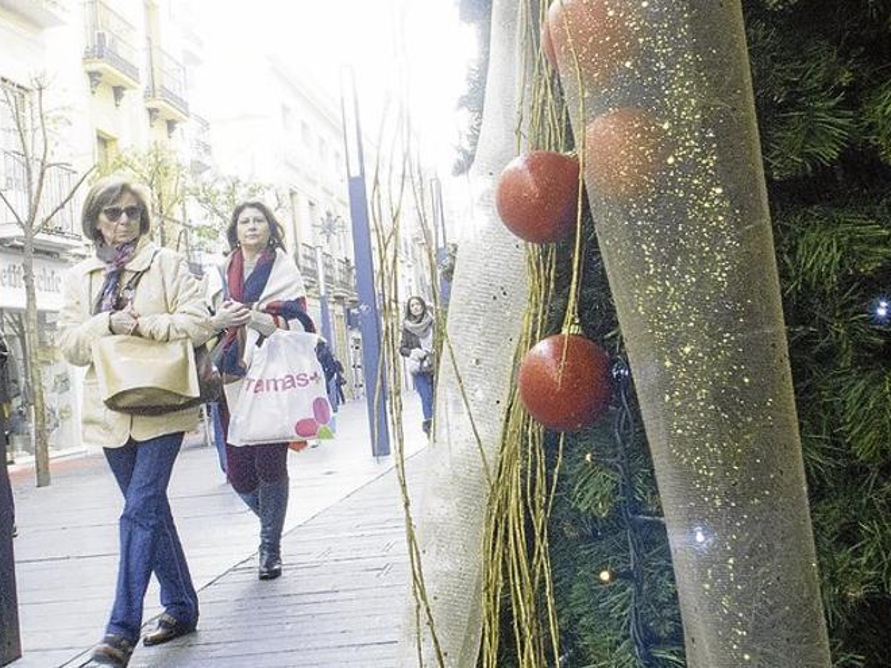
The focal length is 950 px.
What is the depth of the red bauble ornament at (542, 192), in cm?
105.0
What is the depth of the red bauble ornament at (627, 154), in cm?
74.8
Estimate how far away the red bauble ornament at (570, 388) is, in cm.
106.6
